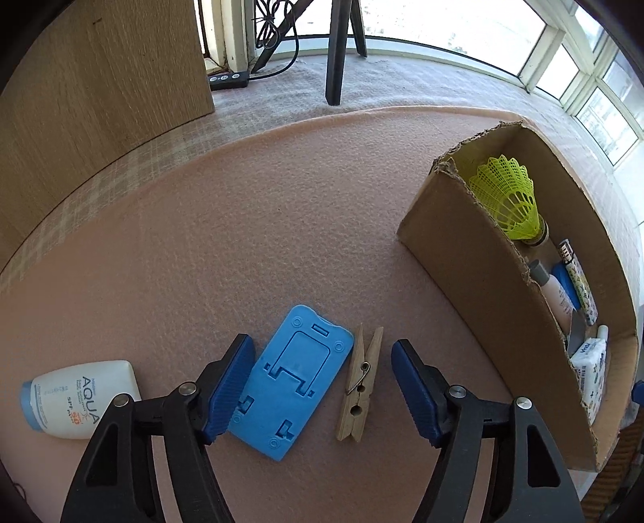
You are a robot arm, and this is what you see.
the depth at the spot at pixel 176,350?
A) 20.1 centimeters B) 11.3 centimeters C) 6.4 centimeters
B
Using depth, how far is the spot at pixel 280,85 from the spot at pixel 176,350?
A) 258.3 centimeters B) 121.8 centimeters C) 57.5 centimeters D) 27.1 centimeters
D
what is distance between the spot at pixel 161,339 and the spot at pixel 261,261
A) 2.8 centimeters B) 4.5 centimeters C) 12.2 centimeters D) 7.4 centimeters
D
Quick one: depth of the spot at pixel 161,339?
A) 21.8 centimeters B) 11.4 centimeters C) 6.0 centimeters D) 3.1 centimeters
B
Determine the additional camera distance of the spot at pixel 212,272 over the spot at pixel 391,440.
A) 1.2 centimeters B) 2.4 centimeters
B
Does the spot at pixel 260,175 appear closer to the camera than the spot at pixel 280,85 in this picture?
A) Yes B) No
A
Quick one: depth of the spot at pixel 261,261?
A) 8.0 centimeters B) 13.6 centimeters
B
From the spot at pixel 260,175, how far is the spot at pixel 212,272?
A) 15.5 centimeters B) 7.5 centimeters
B
